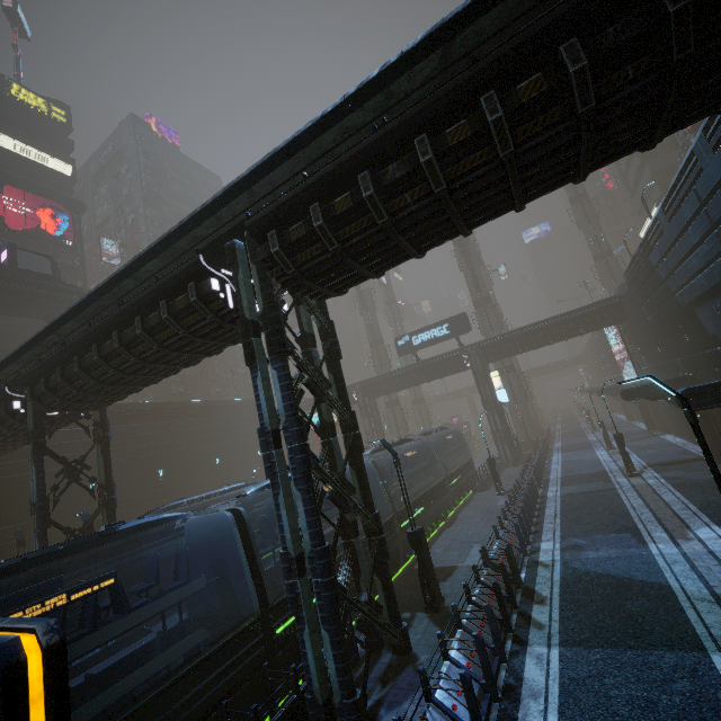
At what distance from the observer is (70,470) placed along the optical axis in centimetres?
1602

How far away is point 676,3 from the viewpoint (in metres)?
5.27

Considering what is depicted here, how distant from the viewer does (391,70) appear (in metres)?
6.64

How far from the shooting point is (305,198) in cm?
841

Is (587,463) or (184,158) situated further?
(184,158)

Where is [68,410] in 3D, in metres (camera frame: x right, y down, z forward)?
(-12.87, 2.21, 15.88)

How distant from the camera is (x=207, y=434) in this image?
37.8m

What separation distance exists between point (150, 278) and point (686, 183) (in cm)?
2093

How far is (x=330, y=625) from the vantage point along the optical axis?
7859 millimetres

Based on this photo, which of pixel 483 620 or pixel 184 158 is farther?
pixel 184 158

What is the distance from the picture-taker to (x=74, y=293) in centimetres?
3155

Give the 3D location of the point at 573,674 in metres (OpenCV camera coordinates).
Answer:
(4.53, 6.66, 7.65)

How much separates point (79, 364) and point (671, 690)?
1830 centimetres

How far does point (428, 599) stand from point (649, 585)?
624 centimetres

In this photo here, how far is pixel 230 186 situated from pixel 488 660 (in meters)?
11.7

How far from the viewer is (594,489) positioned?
2044 centimetres

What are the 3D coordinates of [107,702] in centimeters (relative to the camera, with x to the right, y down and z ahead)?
(-444, 601, 633)

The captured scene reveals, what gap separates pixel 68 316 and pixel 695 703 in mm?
18397

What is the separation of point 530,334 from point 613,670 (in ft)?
95.7

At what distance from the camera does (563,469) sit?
2761 cm

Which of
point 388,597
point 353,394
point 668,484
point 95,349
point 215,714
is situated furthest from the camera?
point 353,394

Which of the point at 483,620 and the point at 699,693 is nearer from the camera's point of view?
the point at 699,693

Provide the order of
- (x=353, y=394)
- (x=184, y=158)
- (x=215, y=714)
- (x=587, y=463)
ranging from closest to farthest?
(x=215, y=714), (x=587, y=463), (x=353, y=394), (x=184, y=158)
